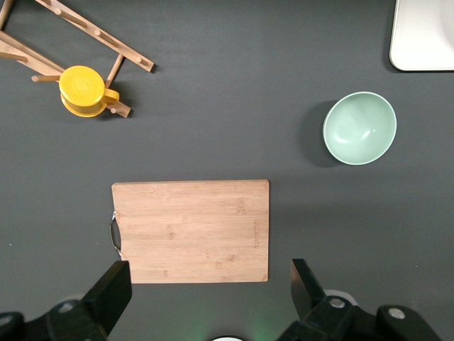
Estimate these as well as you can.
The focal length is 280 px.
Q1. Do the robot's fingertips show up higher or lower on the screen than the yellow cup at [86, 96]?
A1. In the shot, the robot's fingertips appear lower than the yellow cup at [86, 96].

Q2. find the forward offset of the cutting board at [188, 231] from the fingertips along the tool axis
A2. Approx. 42.3 cm.

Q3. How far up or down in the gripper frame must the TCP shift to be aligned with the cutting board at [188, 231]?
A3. It's 10.0 cm down in the gripper's frame.

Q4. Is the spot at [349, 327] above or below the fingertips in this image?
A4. The spot at [349, 327] appears below the fingertips in the image.

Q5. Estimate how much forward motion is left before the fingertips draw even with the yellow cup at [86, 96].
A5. It's 29.3 cm.

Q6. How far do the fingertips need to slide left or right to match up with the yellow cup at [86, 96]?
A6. Probably 22.2 cm left.

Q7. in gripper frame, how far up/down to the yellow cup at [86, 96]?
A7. You'd move 16.2 cm up.

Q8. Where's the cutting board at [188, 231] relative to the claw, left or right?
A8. The cutting board at [188, 231]? left.

